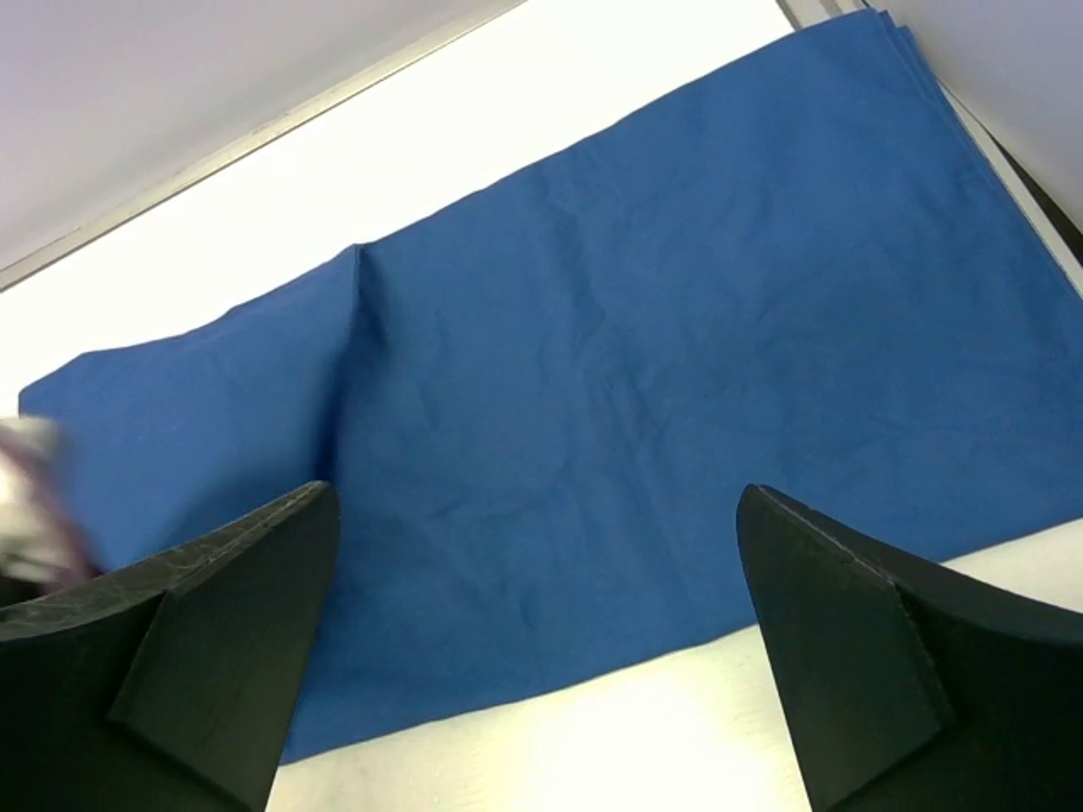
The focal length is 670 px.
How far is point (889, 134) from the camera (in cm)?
44.4
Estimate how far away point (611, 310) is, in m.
0.469
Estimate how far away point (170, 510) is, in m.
0.532
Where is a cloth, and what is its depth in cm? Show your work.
Pixel: (643, 339)
Edges: (478, 192), (684, 647)
Apparent size = √((684 − 478)² + (647 − 192)²) = 499 px
Actual size ≈ 36.6 cm
Depth = focal length × actual size / apparent size = 670 × 36.6 / 499 = 49.1 cm
